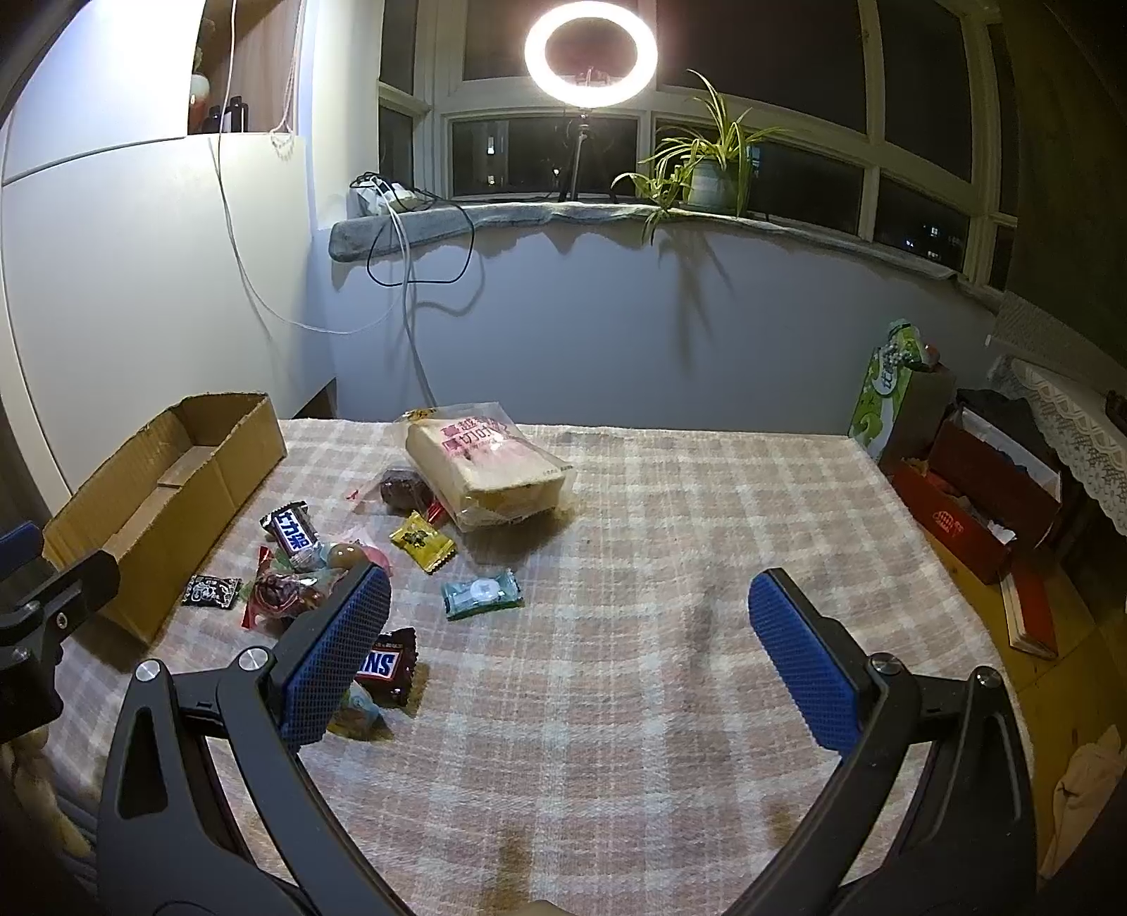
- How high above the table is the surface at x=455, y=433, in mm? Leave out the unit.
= 59
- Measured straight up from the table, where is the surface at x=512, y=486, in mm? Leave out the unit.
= 45
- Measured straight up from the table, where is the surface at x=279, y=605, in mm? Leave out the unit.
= 31
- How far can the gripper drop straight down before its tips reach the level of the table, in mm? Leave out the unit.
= 113
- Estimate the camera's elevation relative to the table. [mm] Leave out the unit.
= 213
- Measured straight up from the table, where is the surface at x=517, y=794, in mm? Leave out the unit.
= 0
